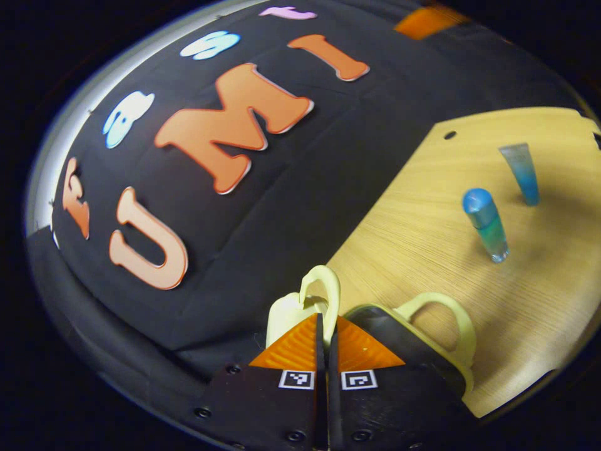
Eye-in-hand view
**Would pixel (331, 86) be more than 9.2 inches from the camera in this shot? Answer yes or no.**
yes

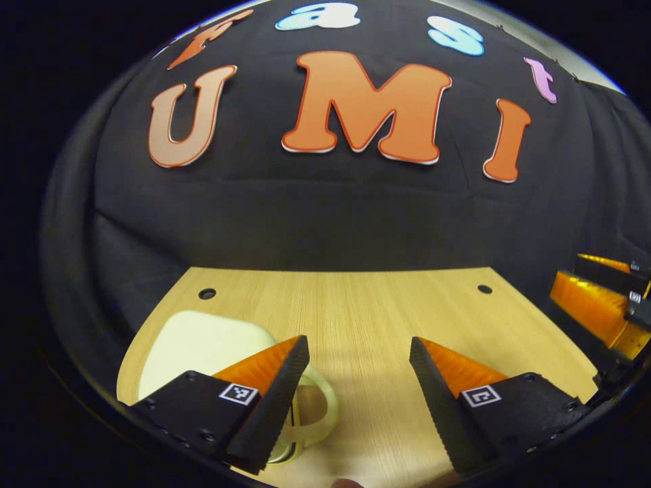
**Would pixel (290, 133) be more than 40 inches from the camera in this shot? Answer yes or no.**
no

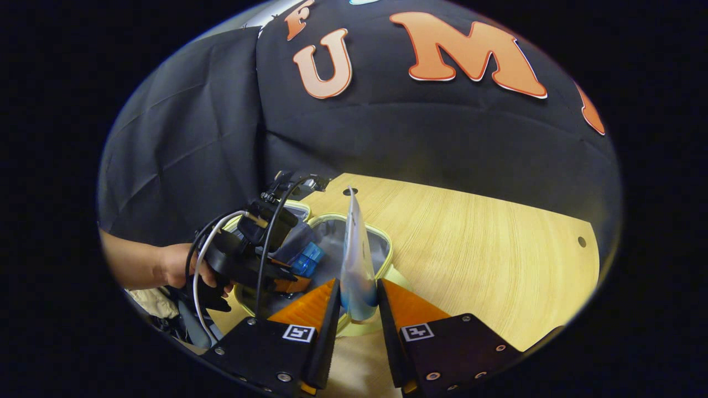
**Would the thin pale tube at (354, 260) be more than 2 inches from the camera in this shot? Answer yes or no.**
yes

